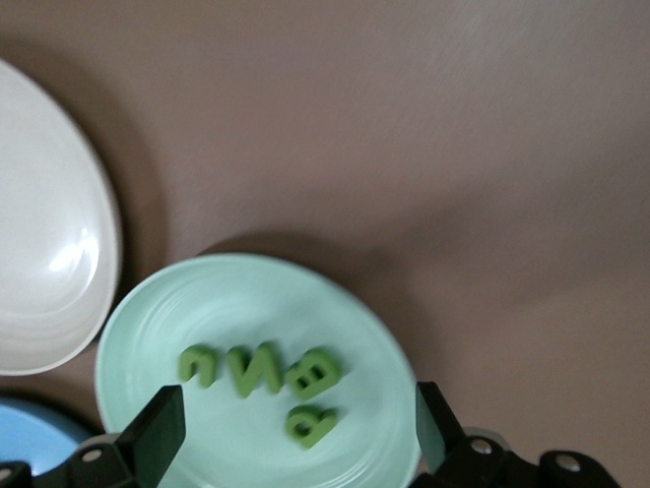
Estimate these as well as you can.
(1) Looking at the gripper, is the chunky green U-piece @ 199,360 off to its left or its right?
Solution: Left, I think.
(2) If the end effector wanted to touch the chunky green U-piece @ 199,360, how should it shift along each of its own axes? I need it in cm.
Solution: Shift 7 cm to the left, 2 cm down and 8 cm forward.
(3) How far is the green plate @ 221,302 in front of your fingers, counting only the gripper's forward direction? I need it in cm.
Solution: 8 cm in the pointing direction.
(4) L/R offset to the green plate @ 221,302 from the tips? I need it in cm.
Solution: 5 cm to the left, roughly.
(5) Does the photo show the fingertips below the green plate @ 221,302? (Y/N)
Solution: Y.
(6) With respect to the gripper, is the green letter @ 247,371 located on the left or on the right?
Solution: From what I can see, left.
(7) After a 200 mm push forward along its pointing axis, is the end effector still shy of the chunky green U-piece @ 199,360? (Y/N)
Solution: N
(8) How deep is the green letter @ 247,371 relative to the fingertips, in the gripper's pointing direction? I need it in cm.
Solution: 8 cm or so.
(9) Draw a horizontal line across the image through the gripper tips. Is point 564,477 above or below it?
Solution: Point 564,477 appears below the gripper tips in the image.
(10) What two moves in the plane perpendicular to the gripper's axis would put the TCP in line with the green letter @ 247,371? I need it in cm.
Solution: To line the gripper up with the green letter @ 247,371 in its own frame, it should move 4 cm to the left and 3 cm down.
